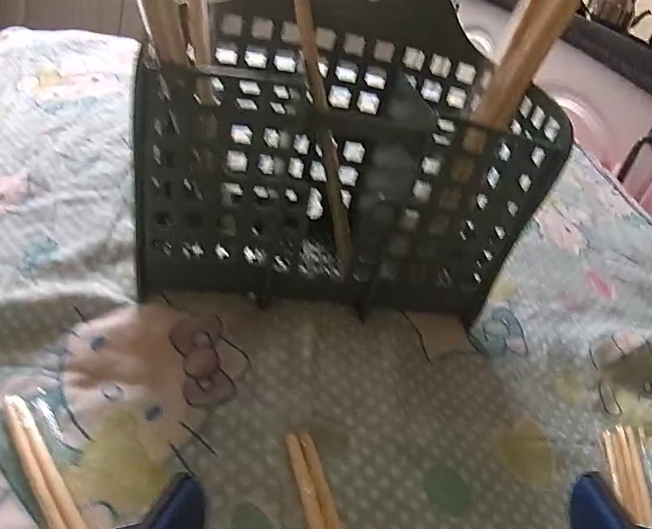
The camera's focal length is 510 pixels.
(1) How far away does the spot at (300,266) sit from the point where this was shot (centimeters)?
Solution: roughly 23 centimeters
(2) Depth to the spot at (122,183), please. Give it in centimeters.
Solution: roughly 29 centimeters
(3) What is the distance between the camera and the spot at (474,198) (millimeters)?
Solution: roughly 214 millimeters
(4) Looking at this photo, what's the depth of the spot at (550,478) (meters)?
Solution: roughly 0.19 meters
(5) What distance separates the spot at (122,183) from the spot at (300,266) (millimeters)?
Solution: roughly 137 millimeters
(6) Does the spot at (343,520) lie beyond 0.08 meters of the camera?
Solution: yep
